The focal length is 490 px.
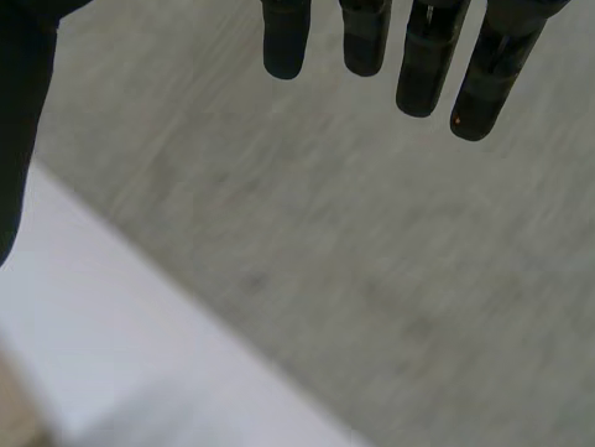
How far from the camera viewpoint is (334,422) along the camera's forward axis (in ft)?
1.952

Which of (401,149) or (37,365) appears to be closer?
(37,365)

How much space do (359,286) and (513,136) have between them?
0.237 meters

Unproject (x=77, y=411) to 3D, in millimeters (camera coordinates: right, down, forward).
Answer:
(-179, 153, 378)

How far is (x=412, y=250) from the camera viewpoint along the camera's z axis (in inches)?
22.54

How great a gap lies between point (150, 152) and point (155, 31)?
0.497 ft

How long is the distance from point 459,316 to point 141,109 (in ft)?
1.526

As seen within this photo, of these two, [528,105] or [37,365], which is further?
[528,105]

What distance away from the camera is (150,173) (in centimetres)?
62.5

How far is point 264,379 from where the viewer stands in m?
0.577

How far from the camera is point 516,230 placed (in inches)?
21.73

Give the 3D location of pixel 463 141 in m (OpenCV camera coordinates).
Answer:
(0.183, -0.090, 0.557)

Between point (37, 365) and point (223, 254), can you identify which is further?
point (223, 254)

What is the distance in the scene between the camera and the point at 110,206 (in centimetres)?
63.7

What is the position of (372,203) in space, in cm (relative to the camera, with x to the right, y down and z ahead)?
(8.7, -2.3, 57.8)

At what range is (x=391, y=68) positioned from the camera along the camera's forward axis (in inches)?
22.29

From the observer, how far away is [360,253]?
58.3 cm

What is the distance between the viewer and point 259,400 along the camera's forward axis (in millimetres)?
541

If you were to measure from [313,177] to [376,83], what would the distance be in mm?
128

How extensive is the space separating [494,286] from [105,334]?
42.3 centimetres

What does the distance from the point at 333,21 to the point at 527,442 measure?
53.3 cm
